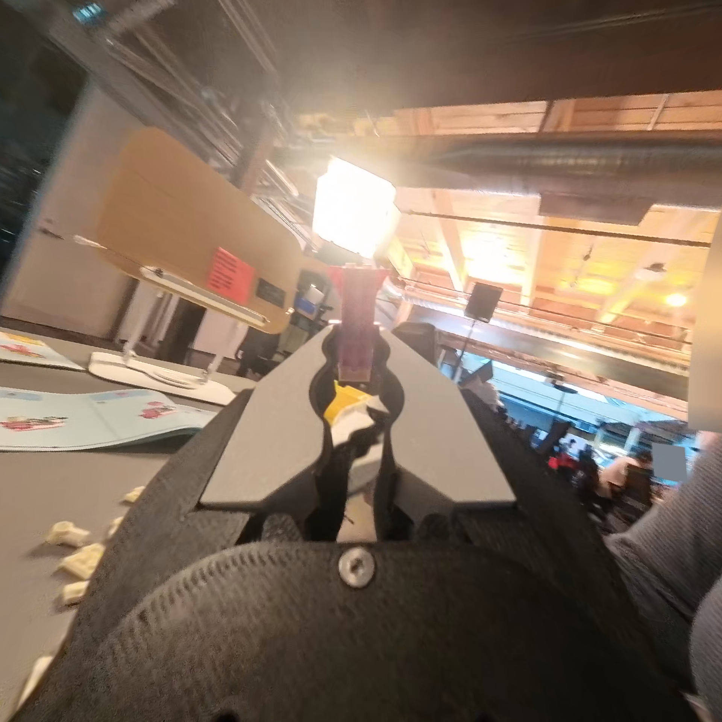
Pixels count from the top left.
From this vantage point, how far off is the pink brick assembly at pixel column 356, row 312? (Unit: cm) Looks like 13.5 cm.
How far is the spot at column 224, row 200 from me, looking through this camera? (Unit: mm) The camera is 548 mm from the spot at column 224, row 200.
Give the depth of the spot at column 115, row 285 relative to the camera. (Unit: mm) 3471 mm.
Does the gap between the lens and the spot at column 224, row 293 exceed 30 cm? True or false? true
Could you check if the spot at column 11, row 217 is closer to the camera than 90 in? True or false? false
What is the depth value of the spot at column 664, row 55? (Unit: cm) It's about 163.5 cm away.
